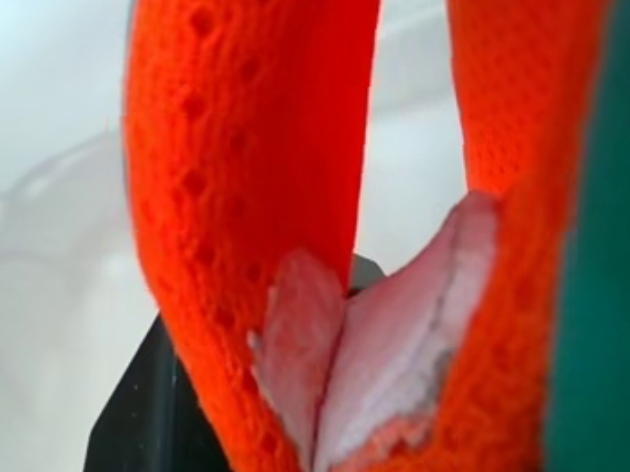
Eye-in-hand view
1. distance camera the orange webbing strap at pixel (243, 132)
Give it in m. No need to be exact.
0.05 meters
2. What's the distance from my viewpoint to the spot at (556, 378) (m)? No need to be exact.
0.05 meters
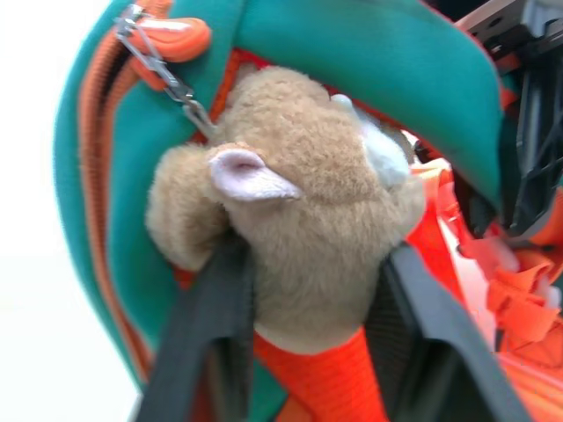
3. distance camera the plush toy at pixel (307, 228)
Give it in m. No need to be exact.
0.07 meters
4. What's the distance from my viewpoint to the spot at (178, 68) (m)? No need to be exact.
0.09 meters
